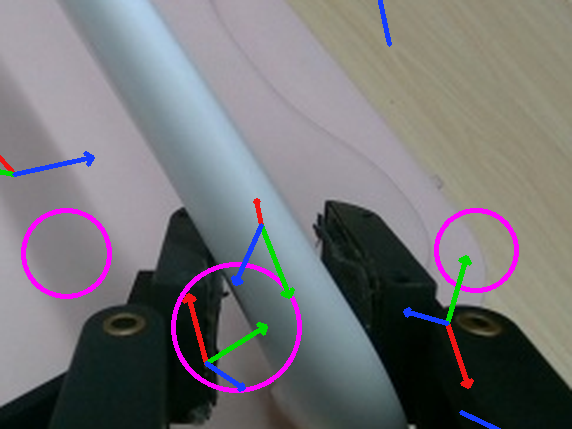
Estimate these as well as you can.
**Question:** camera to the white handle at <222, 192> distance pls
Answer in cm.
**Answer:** 7.7 cm

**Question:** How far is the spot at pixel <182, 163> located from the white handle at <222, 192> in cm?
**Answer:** 0.8 cm

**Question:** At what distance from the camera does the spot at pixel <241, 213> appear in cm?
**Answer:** 7.7 cm

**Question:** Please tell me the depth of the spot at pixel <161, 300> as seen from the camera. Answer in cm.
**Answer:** 7.5 cm

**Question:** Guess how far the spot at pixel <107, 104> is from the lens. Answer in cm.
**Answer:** 16.8 cm

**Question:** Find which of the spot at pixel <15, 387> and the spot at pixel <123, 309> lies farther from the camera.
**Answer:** the spot at pixel <15, 387>

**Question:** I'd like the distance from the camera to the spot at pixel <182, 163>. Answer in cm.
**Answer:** 7.8 cm

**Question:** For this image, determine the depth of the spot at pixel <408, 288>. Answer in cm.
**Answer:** 7.8 cm

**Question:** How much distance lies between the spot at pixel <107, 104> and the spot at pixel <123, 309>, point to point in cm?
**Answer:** 11.5 cm

